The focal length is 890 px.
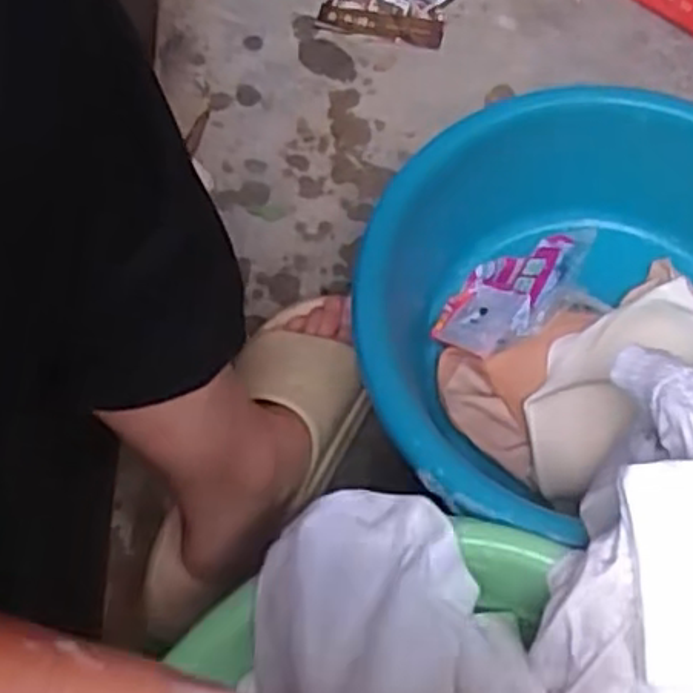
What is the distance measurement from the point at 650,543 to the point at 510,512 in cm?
9.7

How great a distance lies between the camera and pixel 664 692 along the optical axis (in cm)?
48.0

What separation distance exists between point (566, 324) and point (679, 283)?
114 millimetres

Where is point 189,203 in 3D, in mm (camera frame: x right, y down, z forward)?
(-81, -77, 476)

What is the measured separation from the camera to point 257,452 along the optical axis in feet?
1.976

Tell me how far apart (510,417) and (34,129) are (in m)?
0.407

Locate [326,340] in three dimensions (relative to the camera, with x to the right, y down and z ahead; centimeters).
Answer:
(-1.4, -0.8, 71.5)

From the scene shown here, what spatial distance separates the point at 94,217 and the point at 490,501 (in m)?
0.290

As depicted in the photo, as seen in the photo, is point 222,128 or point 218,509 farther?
point 222,128

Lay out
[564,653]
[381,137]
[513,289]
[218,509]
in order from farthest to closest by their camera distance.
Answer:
[381,137], [513,289], [218,509], [564,653]

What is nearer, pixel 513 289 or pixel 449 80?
pixel 513 289

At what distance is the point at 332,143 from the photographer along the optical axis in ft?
2.837

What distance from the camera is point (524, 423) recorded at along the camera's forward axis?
694 mm

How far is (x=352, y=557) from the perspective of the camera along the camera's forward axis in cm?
55.0

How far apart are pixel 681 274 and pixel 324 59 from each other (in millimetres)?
429

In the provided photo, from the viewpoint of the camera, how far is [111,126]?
1.438ft

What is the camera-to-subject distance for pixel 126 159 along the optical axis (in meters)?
0.455

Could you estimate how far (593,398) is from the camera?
67.7 cm

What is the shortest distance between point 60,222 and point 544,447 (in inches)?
15.08

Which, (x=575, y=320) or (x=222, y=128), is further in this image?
(x=222, y=128)

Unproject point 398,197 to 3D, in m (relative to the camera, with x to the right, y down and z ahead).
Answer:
(0.040, -0.116, 0.678)

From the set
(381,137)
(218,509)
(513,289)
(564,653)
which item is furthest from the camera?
(381,137)

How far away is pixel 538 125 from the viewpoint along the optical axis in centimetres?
71.1
